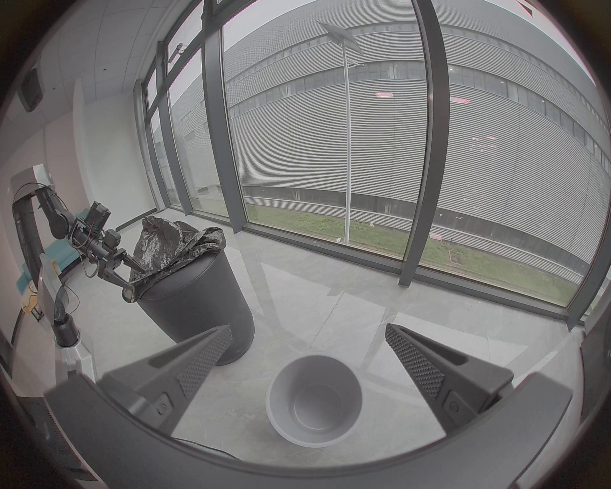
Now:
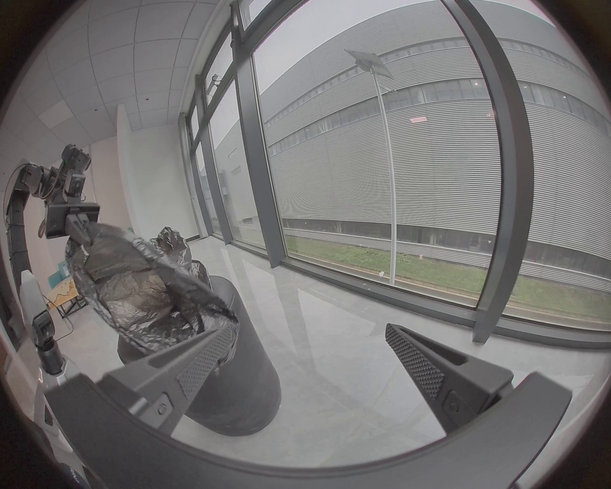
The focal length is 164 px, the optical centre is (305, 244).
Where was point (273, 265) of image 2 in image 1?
[236, 231]
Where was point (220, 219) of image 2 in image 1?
[178, 190]
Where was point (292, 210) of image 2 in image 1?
[252, 177]
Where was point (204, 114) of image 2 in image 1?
[163, 82]
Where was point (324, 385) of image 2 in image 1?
[285, 316]
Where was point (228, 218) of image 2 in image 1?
[187, 189]
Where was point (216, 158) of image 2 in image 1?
[174, 126]
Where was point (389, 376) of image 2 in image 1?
[333, 307]
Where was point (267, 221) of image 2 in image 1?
[229, 191]
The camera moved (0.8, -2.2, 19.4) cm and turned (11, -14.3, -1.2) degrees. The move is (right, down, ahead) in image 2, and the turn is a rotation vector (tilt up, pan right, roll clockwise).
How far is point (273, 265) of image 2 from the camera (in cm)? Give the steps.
Same point in image 1: (236, 231)
Lens distortion: small
Without the rotation = (236, 231) rotated by (-11, 14.3, 1.2) degrees = (280, 262)
Shift in x = 280 - 273 = 7 px, too small to triangulate
Depth by eye ≈ 143.2 cm
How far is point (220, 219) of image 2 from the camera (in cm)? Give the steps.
Same point in image 1: (178, 190)
Lens distortion: too large to triangulate
Depth by eye ≈ 226.9 cm
